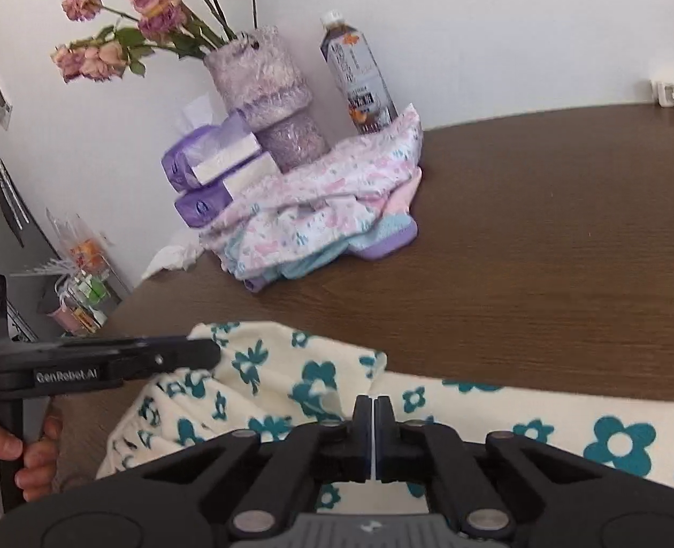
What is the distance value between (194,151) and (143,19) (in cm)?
21.8

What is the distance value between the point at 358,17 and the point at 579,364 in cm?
54.3

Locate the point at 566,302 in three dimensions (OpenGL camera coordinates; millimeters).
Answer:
(121, -13, -187)

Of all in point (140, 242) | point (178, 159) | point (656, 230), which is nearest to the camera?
point (656, 230)

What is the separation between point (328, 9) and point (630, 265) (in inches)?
21.23

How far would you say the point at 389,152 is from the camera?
388 millimetres

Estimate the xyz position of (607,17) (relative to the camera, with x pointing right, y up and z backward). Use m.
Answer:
(0.311, 0.321, -0.324)

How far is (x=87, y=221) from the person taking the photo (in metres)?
1.575

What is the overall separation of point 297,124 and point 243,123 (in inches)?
4.42

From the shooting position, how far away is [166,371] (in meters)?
0.212

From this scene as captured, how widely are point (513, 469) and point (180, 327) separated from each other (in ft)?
1.192

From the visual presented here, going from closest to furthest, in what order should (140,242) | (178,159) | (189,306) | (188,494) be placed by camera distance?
(188,494) → (189,306) → (178,159) → (140,242)

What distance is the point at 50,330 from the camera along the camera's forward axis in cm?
223.4

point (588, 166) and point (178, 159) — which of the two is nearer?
point (588, 166)

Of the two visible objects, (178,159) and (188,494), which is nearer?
(188,494)

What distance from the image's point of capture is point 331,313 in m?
0.276

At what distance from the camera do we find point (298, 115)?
1.920ft

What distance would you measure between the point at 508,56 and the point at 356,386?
47.5 centimetres

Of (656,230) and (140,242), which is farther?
(140,242)

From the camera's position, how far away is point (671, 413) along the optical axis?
0.098m

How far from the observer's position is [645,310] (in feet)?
0.510

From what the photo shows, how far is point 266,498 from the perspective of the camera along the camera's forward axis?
6.0cm

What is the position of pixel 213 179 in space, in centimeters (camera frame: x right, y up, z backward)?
(-16.0, 12.2, -48.9)
